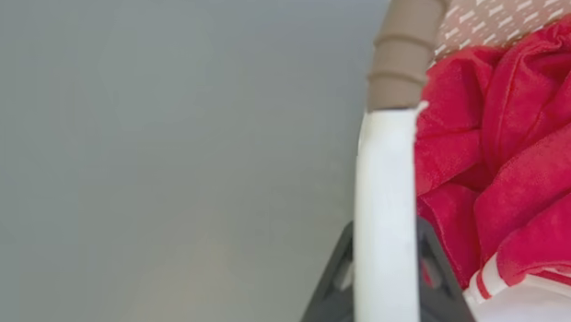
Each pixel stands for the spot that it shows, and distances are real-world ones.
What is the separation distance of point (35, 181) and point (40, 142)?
0.018 metres

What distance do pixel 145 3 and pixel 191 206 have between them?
9.6 cm

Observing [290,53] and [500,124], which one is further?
[290,53]

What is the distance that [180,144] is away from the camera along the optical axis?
0.228 meters

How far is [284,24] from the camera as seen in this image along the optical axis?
22.7 cm

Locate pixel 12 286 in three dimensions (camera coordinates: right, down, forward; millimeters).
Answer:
(-127, 59, 228)

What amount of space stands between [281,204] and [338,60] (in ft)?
0.251

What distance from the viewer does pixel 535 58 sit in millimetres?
178

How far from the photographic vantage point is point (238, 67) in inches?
8.95

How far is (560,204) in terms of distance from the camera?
0.500ft

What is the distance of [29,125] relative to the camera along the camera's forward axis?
8.99 inches

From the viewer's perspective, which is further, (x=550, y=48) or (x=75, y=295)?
(x=75, y=295)

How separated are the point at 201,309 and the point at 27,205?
0.093 meters

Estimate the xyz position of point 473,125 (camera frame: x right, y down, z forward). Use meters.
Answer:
(0.080, -0.016, 0.185)

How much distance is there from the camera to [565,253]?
0.485ft

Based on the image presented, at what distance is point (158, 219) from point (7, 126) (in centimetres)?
7.7

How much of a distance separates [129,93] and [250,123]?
0.056 metres

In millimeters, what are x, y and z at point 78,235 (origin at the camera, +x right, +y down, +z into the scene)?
(-96, 36, 228)

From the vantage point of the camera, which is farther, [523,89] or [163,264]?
[163,264]

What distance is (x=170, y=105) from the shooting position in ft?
0.748

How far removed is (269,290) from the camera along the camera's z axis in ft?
0.747
